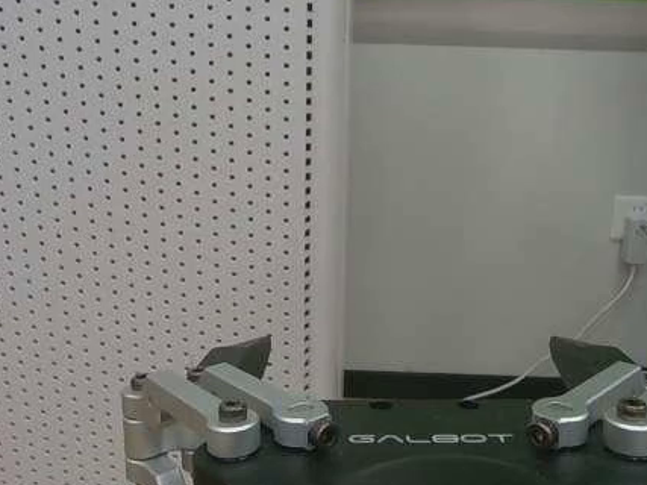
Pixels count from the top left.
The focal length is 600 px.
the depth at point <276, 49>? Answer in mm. 536
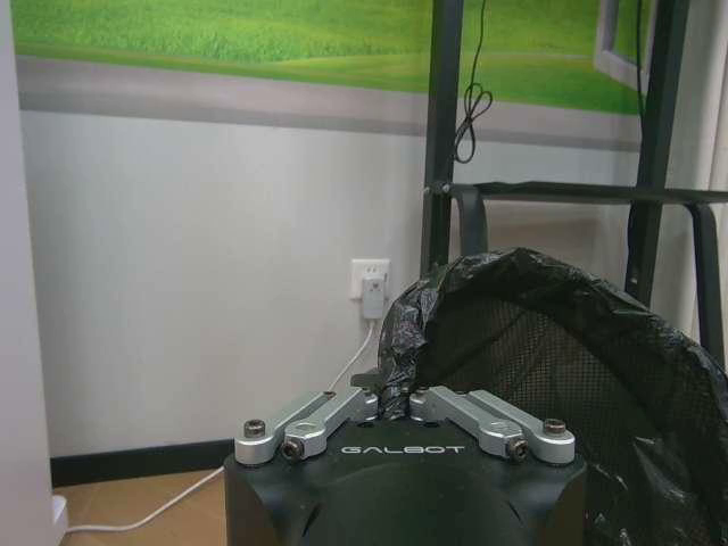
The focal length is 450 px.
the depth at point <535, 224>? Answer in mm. 1039
